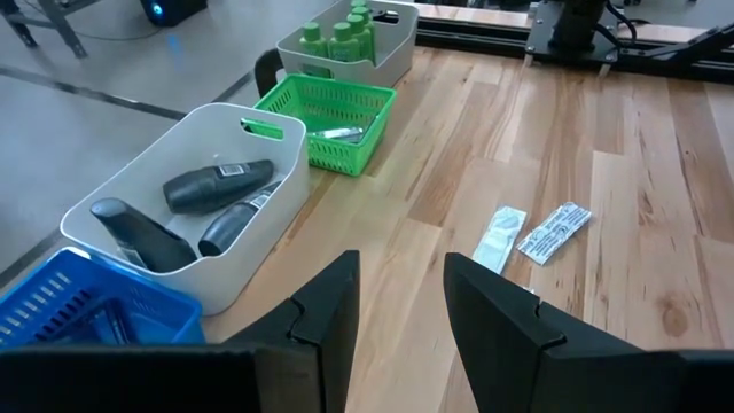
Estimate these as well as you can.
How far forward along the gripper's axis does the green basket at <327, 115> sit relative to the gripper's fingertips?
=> 417 millimetres.
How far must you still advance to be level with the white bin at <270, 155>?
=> 316 millimetres.
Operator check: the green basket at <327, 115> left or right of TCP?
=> Left.
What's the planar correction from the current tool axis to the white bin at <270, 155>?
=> 123 millimetres left, 30 millimetres down.
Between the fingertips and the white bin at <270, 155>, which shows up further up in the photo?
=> The white bin at <270, 155>.
